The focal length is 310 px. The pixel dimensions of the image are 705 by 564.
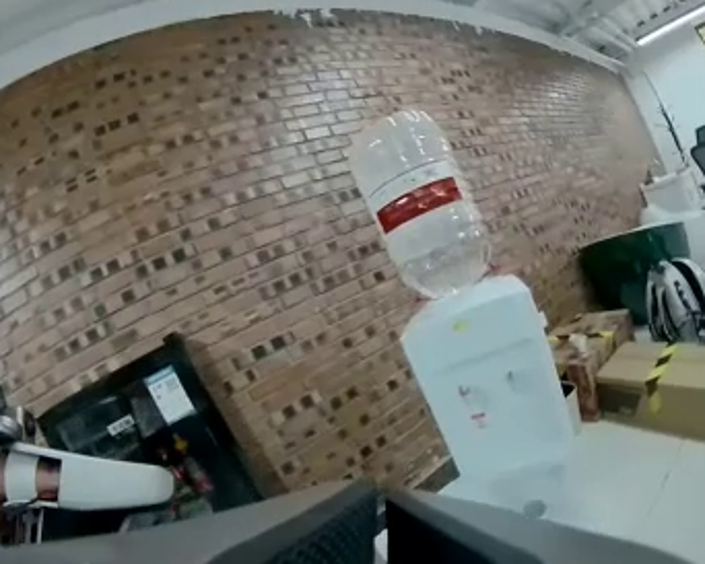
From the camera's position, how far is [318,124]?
50.21 inches

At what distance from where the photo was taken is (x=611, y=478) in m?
0.723

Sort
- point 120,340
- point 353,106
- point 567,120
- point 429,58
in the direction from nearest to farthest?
point 120,340
point 353,106
point 429,58
point 567,120

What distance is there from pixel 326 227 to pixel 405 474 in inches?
41.42

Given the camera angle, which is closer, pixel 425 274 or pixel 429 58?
pixel 425 274

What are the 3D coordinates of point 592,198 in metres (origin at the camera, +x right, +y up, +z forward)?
(1.850, 0.721, 2.036)

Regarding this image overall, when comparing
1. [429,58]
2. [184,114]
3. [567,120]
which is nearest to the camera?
[184,114]

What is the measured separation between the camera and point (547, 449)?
0.568 meters

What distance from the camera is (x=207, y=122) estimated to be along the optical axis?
43.64 inches

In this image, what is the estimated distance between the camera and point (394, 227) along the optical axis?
68.9 centimetres

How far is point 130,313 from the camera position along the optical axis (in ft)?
2.969

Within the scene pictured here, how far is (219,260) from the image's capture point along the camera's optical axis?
104.0cm

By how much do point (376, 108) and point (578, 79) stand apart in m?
2.662

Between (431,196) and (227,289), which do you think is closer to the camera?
(431,196)

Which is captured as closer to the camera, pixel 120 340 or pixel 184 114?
pixel 120 340

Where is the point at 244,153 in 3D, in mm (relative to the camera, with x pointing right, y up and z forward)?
(-408, 492, 1140)

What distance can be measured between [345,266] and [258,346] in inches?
17.27

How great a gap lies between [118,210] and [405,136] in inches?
37.53

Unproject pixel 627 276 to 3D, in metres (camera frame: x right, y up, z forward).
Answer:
(1.632, 0.090, 1.467)

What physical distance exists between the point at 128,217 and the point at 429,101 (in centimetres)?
148.1

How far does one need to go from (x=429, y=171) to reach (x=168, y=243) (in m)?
0.860

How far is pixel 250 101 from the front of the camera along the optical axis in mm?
1185

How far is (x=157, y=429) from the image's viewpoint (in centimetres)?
53.5
